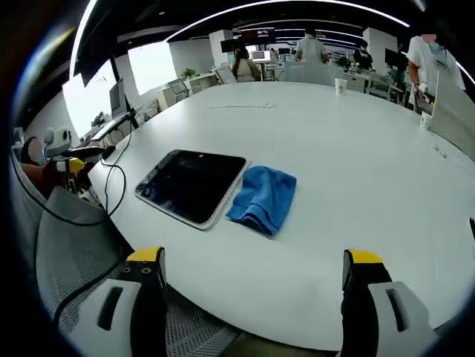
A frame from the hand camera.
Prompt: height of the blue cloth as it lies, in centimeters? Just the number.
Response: 2.5

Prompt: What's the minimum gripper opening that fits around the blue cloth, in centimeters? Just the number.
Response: 7.8

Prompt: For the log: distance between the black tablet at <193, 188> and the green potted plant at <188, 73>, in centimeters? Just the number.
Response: 464.2

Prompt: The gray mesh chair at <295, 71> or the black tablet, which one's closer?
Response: black tablet

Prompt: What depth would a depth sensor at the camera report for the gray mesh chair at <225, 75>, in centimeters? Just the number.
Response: 178.9

